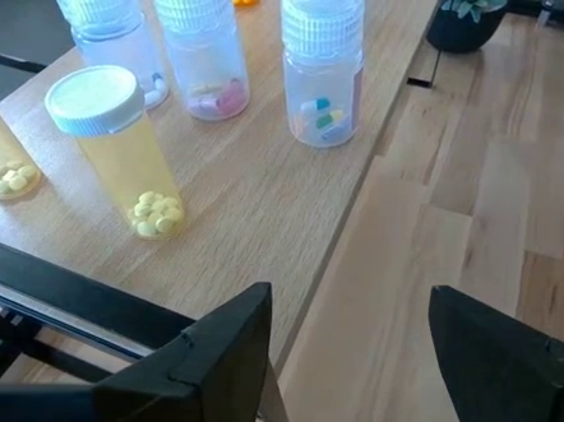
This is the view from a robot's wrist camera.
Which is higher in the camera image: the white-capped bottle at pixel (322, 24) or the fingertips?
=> The white-capped bottle at pixel (322, 24)
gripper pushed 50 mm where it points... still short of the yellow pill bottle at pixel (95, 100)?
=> No
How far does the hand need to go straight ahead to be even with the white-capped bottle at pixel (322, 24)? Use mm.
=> About 74 mm
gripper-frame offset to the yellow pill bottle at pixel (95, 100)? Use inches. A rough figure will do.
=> 3 in to the left; 2 in up; 1 in forward
